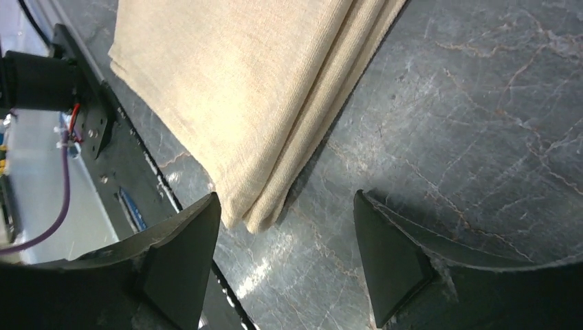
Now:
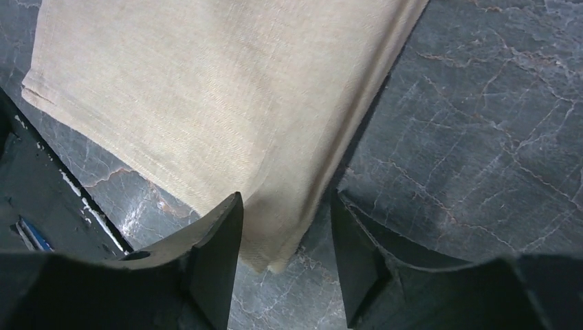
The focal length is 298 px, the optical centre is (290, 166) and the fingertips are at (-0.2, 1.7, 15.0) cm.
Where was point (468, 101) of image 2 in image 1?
[491, 95]
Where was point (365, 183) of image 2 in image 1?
[377, 179]
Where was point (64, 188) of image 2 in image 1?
[146, 167]
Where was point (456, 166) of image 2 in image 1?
[473, 166]
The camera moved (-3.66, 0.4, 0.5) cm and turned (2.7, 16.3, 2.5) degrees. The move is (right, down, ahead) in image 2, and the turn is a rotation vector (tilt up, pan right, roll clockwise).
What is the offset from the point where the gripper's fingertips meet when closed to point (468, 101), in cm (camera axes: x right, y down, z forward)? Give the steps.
In image 1: (491, 95)
Lens distortion: small
Corrected for the turn = (491, 95) rotated by (-2.7, -16.3, -2.5) degrees = (381, 112)
Parallax in x = 381 − 468 = -87 px
Pixels from centre = 381 − 290 = 91 px
Depth = (focal length × move right − pixels from centre × move ahead) ÷ parallax = (298 × (-3.66) − 91 × 0.5) ÷ (-87) = (-1090.68 − 45.5) ÷ (-87) = -1136.18 ÷ (-87) = 13.1 cm
Right of the camera = (x − centre x) × depth ÷ focal length = (468 − 290) × 13.1 ÷ 298 = 7.8 cm
Down from the camera = (y − centre y) × depth ÷ focal length = (101 − 166) × 13.1 ÷ 298 = -2.9 cm
From the fingertips = (right, down, depth) − fingertips = (7.8, -2.9, 13.1) − (-0.2, 1.7, 15.0) = (8.0, -4.6, -1.9) cm
If I closed now, would that point be between the fingertips? no
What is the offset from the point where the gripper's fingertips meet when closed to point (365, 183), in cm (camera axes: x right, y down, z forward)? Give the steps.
In image 1: (377, 179)
Lens distortion: small
Corrected for the turn = (377, 179) rotated by (-2.7, -16.3, -2.5) degrees = (291, 191)
Parallax in x = 291 − 365 = -74 px
Pixels from centre = 291 − 290 = 1 px
Depth = (focal length × move right − pixels from centre × move ahead) ÷ parallax = (298 × (-3.66) − 1 × 0.5) ÷ (-74) = (-1090.68 − 0.5) ÷ (-74) = -1091.18 ÷ (-74) = 14.7 cm
Right of the camera = (x − centre x) × depth ÷ focal length = (365 − 290) × 14.7 ÷ 298 = 3.7 cm
Down from the camera = (y − centre y) × depth ÷ focal length = (183 − 166) × 14.7 ÷ 298 = 0.8 cm
From the fingertips = (right, down, depth) − fingertips = (3.7, 0.8, 14.7) − (-0.2, 1.7, 15.0) = (3.9, -0.9, -0.3) cm
If I closed now, would that point be between the fingertips? maybe
